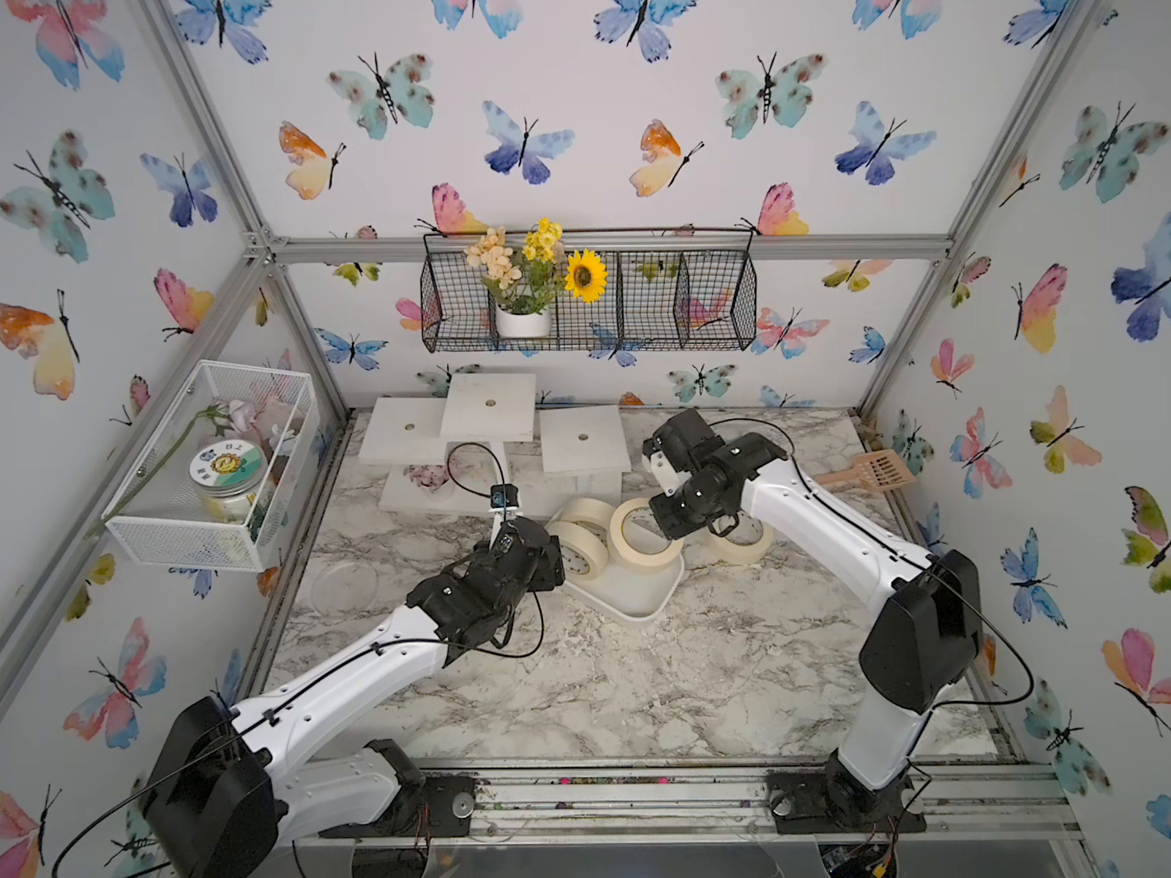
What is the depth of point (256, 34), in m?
0.736
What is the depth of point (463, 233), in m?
0.953
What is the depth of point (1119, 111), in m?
0.677
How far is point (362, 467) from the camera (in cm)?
113.4
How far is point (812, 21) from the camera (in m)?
0.736
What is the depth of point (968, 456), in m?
0.944
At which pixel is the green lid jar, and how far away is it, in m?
(226, 474), 0.656 m
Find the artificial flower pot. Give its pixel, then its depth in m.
(523, 295), 0.944 m
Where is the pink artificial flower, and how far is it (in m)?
(429, 475), 0.988 m
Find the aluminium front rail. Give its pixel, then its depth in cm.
(1000, 803), 76.6 cm
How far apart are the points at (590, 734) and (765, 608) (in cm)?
36.2
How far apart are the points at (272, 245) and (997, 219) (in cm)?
119.6
